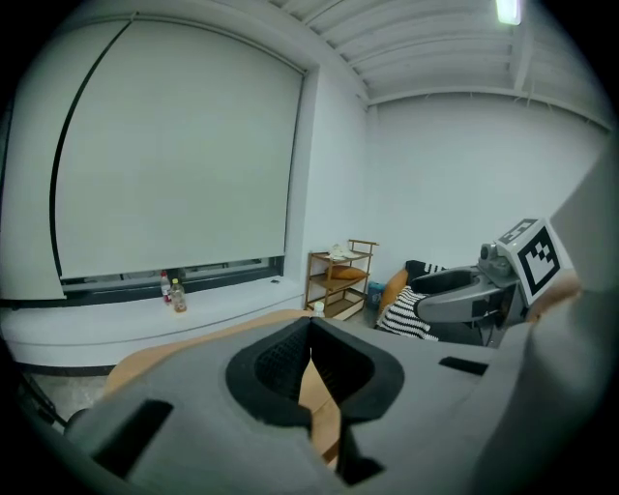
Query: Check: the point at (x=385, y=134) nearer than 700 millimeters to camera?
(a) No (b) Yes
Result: (a) No
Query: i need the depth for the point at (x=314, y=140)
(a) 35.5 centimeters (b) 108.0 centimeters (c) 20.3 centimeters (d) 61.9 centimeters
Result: (b) 108.0 centimeters
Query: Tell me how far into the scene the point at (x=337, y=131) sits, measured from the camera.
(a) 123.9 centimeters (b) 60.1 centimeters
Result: (a) 123.9 centimeters
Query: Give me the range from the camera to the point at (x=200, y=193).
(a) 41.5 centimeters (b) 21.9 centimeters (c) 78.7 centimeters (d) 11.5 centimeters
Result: (c) 78.7 centimeters
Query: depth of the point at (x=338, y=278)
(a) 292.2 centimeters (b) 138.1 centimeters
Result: (b) 138.1 centimeters
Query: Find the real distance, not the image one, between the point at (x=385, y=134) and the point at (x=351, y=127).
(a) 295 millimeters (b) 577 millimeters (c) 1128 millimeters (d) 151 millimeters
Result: (b) 577 millimeters
